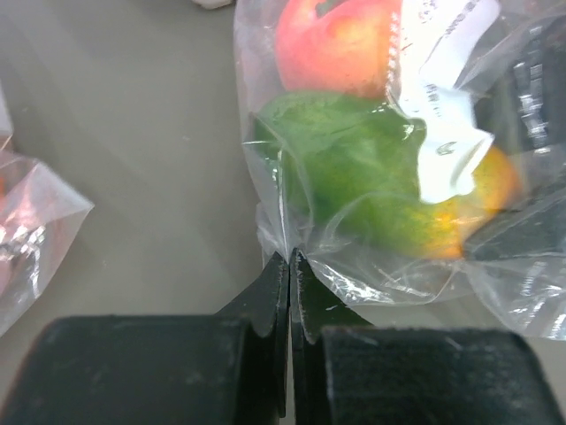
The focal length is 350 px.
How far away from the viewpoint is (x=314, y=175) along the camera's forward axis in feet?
0.479

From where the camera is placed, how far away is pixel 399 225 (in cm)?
14.5

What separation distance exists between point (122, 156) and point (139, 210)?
3.6 cm

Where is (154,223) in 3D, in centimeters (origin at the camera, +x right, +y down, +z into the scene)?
(-6.9, 0.5, 17.7)

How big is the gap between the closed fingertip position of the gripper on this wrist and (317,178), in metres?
0.036

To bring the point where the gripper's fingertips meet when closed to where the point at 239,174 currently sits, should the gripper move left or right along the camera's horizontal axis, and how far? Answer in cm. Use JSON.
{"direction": "left", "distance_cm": 2.7}

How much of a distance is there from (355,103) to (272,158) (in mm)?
42

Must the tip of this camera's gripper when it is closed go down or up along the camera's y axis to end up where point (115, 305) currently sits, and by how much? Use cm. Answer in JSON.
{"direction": "down", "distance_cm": 2.4}

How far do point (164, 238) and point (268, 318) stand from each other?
0.112 m

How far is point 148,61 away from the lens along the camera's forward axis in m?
0.220

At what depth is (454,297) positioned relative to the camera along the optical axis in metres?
0.164

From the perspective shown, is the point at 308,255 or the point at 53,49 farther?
the point at 53,49

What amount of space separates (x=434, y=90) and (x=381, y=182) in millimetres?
39

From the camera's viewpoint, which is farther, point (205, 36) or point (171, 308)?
point (205, 36)

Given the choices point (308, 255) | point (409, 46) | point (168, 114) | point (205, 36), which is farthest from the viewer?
point (205, 36)

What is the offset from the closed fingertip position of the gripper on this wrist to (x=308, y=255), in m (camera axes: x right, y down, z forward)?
(0.008, 0.000, 0.004)

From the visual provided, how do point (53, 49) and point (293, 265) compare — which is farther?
point (53, 49)

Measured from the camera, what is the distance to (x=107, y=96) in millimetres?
208

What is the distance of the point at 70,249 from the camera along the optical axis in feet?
0.561

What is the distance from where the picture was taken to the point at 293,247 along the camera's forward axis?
0.479 feet

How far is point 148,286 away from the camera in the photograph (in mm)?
165

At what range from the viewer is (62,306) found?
0.525 ft

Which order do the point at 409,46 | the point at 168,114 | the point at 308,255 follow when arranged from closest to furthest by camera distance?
the point at 409,46, the point at 308,255, the point at 168,114

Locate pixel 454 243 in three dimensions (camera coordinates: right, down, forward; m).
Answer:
(0.069, 0.013, 0.143)

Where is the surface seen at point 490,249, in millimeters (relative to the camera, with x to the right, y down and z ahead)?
(82, 15, 138)

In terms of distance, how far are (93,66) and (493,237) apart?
0.797 ft

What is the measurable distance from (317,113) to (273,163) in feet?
0.091
